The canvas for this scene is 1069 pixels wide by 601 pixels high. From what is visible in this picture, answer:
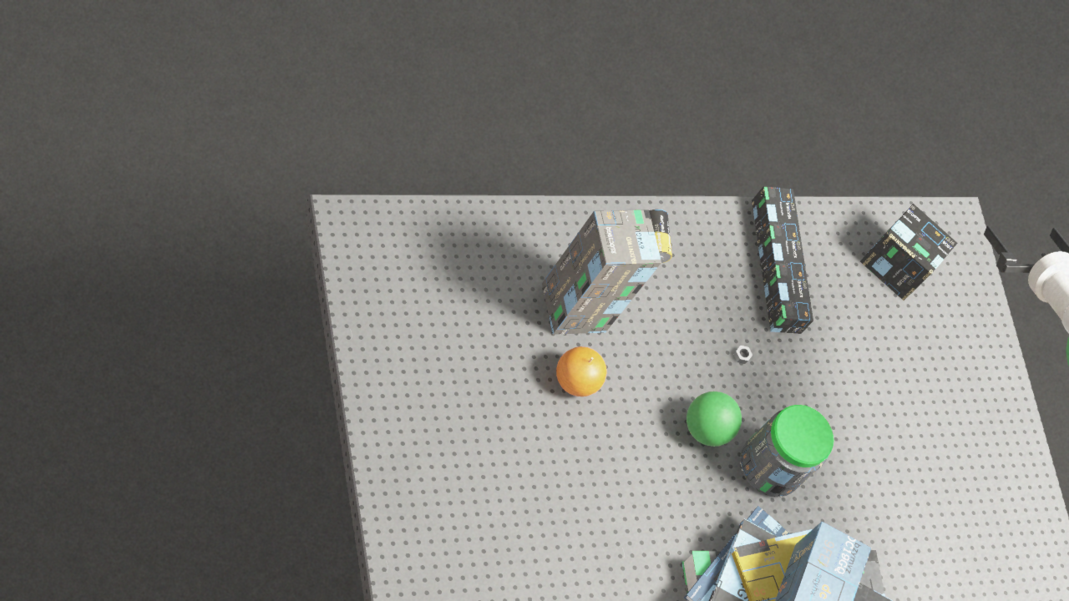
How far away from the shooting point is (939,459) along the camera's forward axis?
296.8 centimetres

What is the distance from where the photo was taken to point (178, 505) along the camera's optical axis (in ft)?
11.783

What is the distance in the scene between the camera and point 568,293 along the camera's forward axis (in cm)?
281.4

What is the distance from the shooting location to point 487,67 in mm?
4152

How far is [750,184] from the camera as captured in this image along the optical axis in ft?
13.858

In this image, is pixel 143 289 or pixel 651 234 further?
pixel 143 289

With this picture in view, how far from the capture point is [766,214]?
9.869ft

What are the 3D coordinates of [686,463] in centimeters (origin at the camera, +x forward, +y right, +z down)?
(284.4, 18.5, 19.8)

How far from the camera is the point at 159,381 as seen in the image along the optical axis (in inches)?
144.64

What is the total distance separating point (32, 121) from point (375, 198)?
44.74 inches

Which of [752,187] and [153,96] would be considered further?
[752,187]

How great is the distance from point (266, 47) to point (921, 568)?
1657mm

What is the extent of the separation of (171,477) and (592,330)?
99.4 cm

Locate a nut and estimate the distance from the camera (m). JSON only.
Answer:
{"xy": [740, 357], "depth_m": 2.927}

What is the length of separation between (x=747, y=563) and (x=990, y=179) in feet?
6.134

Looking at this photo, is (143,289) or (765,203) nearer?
(765,203)

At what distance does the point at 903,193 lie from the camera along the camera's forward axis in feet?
14.206

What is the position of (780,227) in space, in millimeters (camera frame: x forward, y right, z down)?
(3001, 314, -93)
